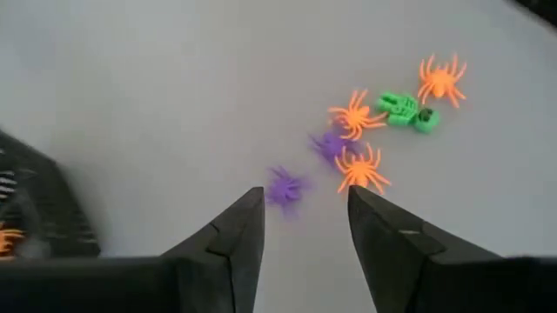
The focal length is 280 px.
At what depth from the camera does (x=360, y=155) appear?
0.167 metres

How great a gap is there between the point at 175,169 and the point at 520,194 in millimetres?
200

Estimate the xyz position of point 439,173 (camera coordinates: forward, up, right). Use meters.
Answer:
(0.155, -0.011, 0.089)

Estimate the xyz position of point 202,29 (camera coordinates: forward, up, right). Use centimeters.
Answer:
(22.0, 9.8, -5.9)

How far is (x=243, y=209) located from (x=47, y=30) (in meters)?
0.297

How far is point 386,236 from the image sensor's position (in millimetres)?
75

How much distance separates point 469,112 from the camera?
0.161 m

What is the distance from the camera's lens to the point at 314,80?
0.187 metres

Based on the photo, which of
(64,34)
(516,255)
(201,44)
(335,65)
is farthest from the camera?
(64,34)

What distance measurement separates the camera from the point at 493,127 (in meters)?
0.156

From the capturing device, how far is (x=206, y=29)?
21.9 cm

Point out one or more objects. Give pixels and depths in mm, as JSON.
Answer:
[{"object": "green skeleton", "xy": [405, 108], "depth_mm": 162}, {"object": "purple spider", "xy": [286, 186], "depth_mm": 171}]

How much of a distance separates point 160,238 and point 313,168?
0.107 m

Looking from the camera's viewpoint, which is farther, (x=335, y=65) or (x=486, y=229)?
(x=335, y=65)

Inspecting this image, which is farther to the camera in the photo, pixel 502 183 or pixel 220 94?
pixel 220 94

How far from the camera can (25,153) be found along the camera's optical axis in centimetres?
18.6

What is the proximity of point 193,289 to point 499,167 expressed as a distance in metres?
0.171

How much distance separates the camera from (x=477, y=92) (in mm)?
163
